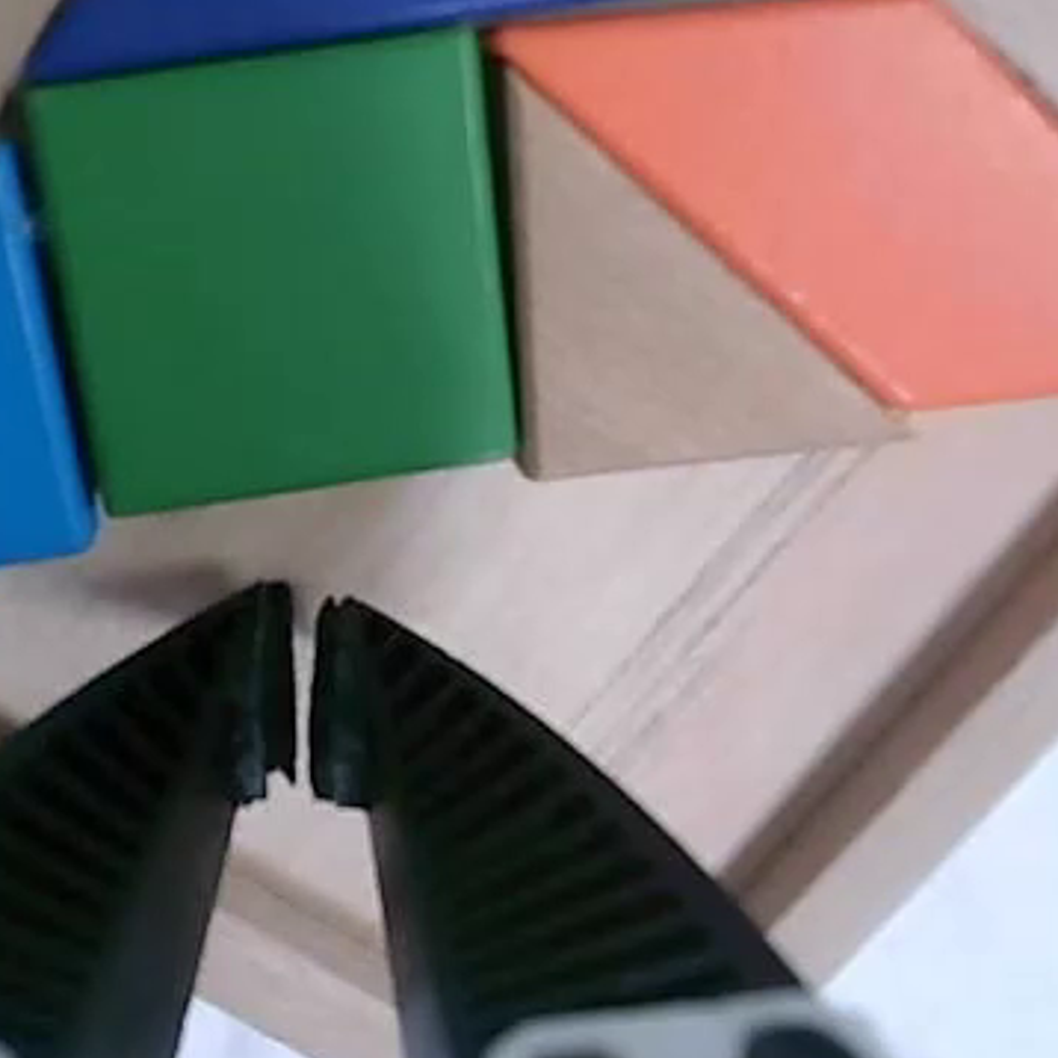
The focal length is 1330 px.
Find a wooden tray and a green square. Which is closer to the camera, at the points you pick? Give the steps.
Wooden tray: at (820, 651), depth: about 13.3 cm
Green square: at (273, 246), depth: about 11.1 cm
Compare the depths: 11.1 < 13.3
Closer to the camera: green square
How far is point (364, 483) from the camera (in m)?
0.13
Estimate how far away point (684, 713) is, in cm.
13.4
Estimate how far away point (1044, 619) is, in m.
0.13
